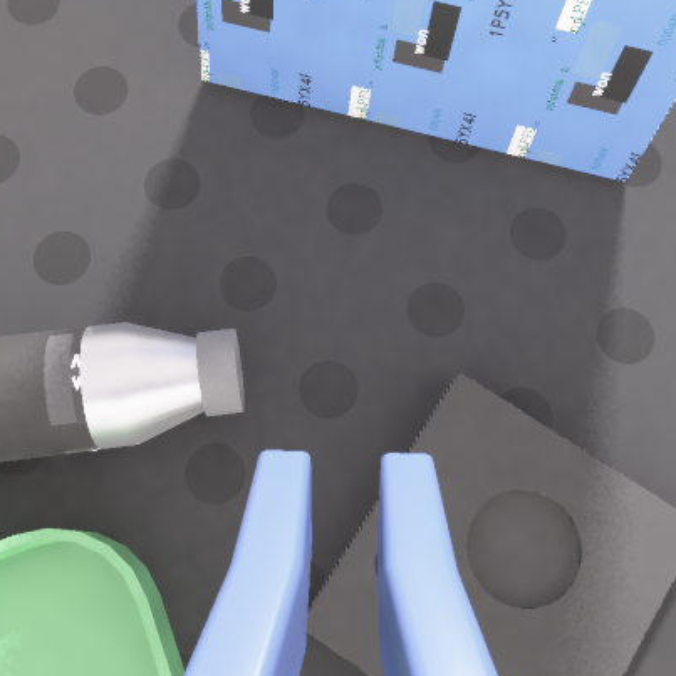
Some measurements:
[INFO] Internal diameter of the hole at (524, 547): 4.0 centimetres
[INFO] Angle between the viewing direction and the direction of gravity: 14 deg
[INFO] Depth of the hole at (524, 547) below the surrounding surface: 0.4 centimetres
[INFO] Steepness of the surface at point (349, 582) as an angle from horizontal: 0 deg
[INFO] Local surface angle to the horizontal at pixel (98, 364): 8 deg
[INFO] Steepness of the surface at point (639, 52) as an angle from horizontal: 76 deg
